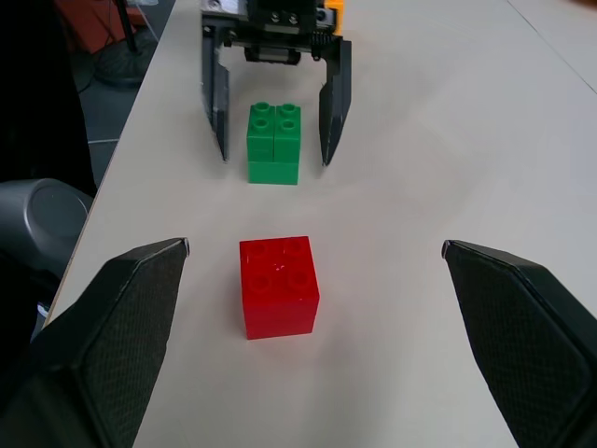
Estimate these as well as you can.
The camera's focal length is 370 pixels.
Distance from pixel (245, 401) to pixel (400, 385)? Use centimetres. That's roughly 6.5 centimetres.
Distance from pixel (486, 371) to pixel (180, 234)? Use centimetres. That's roughly 16.2 centimetres.
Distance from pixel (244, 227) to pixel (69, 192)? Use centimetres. That's roughly 27.0 centimetres.
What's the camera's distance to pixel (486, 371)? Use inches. Around 3.1 inches.
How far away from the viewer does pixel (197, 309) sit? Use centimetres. About 17.4 centimetres from the camera.
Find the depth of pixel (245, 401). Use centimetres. 15.0 centimetres, roughly.
